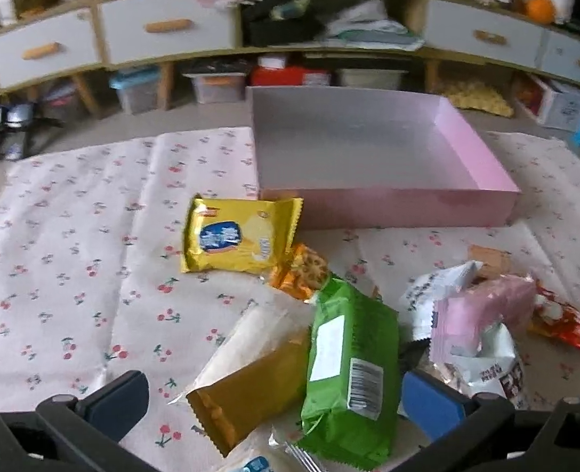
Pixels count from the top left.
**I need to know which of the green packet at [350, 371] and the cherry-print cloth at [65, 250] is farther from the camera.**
cherry-print cloth

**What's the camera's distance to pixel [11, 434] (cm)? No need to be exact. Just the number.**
6

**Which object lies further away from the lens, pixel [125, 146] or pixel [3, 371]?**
pixel [125, 146]

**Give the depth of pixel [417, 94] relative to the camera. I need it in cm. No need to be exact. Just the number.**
47

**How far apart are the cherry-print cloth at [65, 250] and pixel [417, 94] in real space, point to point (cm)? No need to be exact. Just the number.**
44

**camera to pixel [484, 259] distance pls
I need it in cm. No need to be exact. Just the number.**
30

